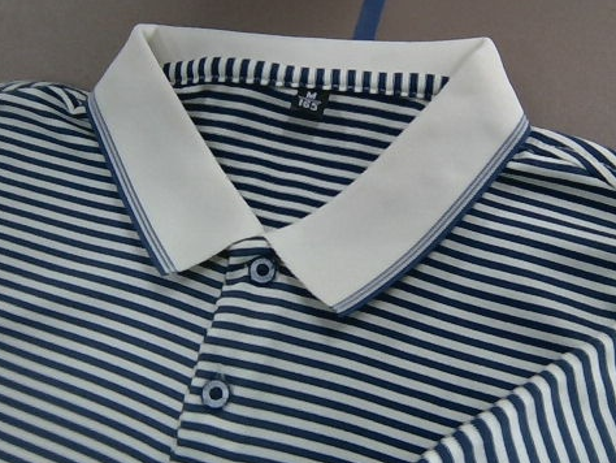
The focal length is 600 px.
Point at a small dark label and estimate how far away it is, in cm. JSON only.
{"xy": [311, 100], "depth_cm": 25.7}
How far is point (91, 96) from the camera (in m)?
0.268
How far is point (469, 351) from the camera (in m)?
0.226
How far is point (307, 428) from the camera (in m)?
0.223
